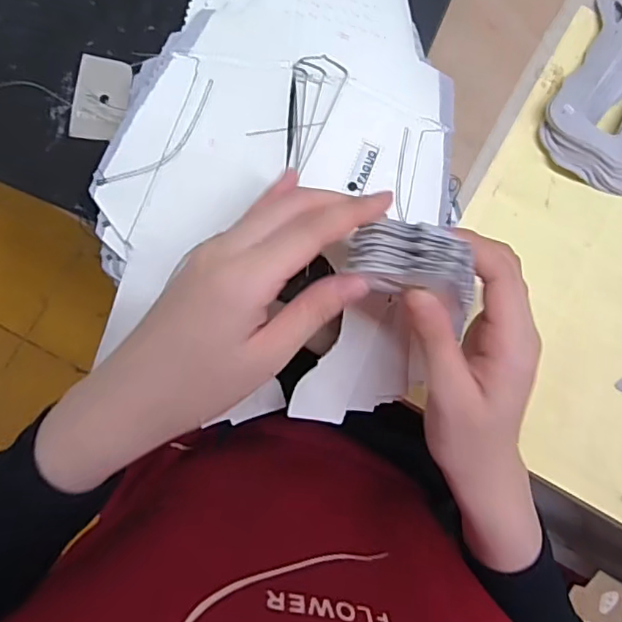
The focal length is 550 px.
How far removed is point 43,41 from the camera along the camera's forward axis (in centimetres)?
33.9

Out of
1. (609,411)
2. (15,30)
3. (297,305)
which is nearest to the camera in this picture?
(297,305)

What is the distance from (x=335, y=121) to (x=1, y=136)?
0.680ft

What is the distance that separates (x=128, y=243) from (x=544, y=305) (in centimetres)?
28.2

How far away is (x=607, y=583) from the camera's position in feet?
2.02

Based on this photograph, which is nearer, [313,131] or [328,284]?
[328,284]

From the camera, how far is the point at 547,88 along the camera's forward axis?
1.186ft

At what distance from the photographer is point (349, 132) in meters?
0.32

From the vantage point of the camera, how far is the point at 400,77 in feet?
1.03

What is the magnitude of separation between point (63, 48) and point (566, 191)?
0.35 metres

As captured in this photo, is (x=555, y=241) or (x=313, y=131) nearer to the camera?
(x=313, y=131)

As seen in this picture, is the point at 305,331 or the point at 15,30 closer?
the point at 305,331

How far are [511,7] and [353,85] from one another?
0.15 metres

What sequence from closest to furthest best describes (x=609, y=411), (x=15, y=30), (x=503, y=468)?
(x=503, y=468), (x=15, y=30), (x=609, y=411)

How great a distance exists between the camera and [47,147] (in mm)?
353

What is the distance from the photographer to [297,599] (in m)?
0.27

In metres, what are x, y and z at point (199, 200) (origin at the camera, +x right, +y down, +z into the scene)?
(-0.064, -0.067, 0.326)

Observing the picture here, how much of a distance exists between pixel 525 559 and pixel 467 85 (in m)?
0.30

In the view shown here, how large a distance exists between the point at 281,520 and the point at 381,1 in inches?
11.79

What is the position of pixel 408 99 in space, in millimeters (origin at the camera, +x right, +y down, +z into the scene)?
(61, -131, 318)

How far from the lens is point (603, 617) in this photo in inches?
24.19

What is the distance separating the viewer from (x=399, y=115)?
0.32 metres

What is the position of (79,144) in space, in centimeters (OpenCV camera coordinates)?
(-14.4, -10.7, 35.2)
